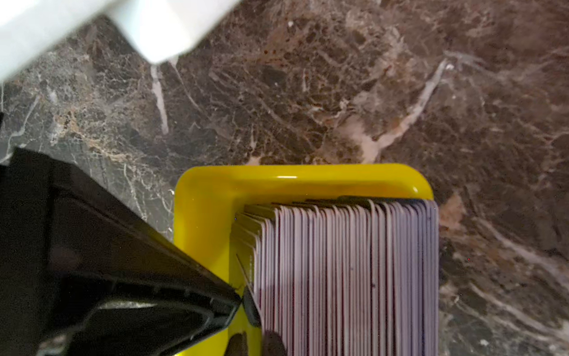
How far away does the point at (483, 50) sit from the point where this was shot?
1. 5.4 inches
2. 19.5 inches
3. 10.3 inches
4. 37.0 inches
1.
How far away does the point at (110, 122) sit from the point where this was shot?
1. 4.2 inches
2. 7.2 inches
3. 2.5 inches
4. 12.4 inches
2.
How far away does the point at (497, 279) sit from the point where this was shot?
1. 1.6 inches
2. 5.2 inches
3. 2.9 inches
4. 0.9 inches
2.
